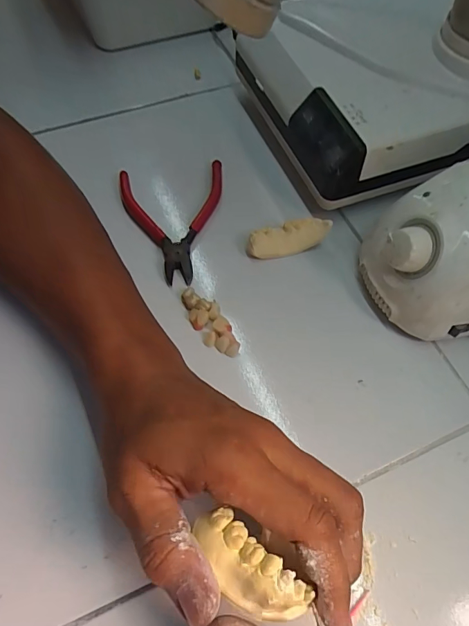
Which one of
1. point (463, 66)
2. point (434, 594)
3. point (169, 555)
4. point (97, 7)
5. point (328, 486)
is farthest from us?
point (97, 7)

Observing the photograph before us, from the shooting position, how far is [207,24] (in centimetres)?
47.0

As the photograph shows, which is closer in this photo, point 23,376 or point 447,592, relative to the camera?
point 447,592

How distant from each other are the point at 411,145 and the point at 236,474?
0.274 meters

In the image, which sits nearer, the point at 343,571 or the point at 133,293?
the point at 343,571

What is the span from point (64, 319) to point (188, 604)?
17.6 centimetres

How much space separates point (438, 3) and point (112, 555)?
0.479 m

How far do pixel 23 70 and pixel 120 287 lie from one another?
354mm

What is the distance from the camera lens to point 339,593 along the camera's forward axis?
155 millimetres

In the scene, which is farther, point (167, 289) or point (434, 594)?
point (167, 289)

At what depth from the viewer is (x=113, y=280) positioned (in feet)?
0.906

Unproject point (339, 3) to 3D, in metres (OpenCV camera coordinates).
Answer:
(0.089, -0.251, 0.377)

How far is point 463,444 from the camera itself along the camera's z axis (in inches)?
10.06

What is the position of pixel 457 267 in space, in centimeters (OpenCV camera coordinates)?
(14.0, -2.7, 25.5)

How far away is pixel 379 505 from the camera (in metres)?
0.237

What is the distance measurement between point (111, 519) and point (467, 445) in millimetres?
233

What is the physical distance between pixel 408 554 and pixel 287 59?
1.189ft

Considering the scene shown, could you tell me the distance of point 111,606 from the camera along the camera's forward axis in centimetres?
21.4

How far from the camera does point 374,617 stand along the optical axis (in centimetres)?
20.4

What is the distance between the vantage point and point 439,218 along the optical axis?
0.264m

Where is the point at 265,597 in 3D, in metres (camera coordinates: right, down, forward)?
(0.012, 0.115, 0.151)

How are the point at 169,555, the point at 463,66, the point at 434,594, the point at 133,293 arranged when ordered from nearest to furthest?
the point at 169,555 < the point at 434,594 < the point at 133,293 < the point at 463,66

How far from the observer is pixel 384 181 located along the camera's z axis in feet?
1.106
